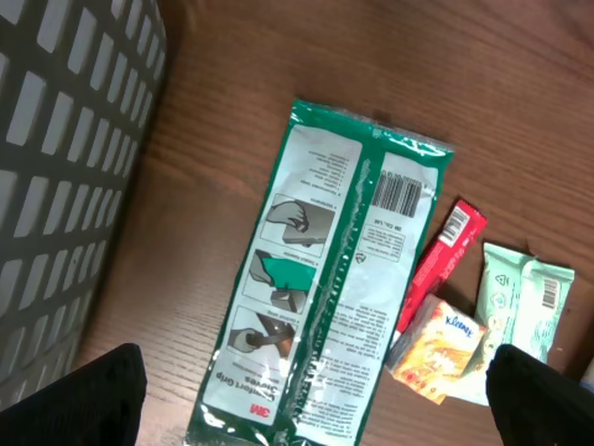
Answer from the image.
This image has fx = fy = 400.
Query: In the wrist cam view, is the green packet seen at (288, 385) up or down from where the gripper points, and by how much?
A. 184 millimeters down
B. 184 millimeters up
Result: A
Query: Relative to my fingertips, how far to the side is the green packet seen at (288, 385)?
A. 21 millimeters to the left
B. 21 millimeters to the right
Result: A
Query: How far ahead of your fingertips is the green packet seen at (288, 385), counting only the way the gripper faces?
A. 159 millimeters
B. 295 millimeters
Result: A
